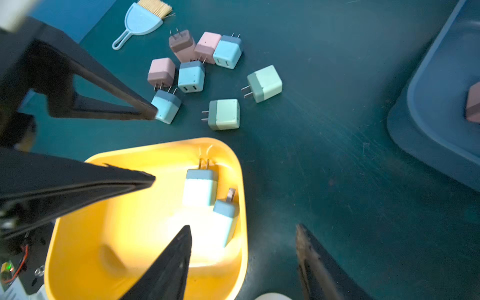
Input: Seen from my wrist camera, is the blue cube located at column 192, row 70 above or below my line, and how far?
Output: 0.062 metres up.
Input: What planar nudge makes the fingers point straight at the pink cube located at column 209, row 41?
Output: 0.060 metres left; 0.106 metres up.
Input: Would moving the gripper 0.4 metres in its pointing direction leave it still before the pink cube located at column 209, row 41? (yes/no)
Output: No.
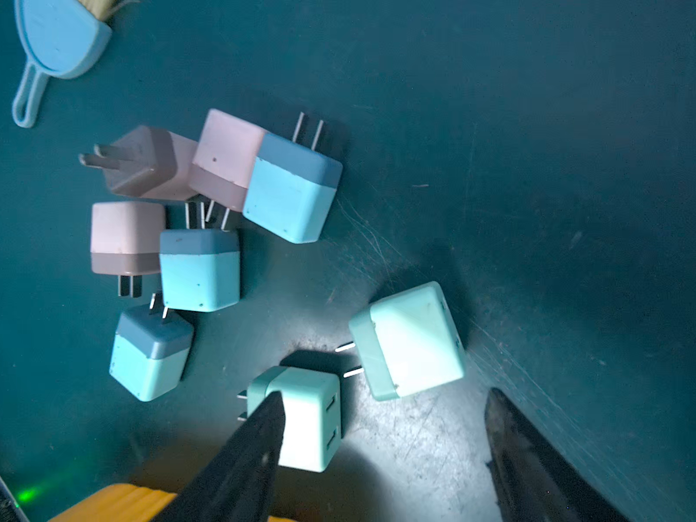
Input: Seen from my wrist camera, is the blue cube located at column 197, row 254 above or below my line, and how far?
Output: 0.011 metres up.
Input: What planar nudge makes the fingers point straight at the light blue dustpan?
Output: 0.255 metres left; 0.124 metres up.
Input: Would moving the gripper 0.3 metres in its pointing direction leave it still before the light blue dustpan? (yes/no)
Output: No.
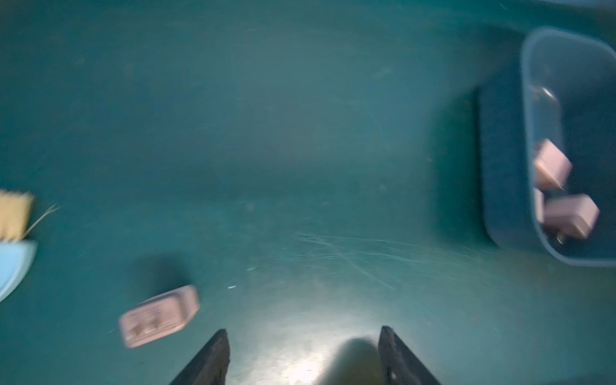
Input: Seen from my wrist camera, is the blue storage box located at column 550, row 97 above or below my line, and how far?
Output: 0.078 metres up.
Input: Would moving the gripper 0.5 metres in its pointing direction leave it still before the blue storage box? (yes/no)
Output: No.
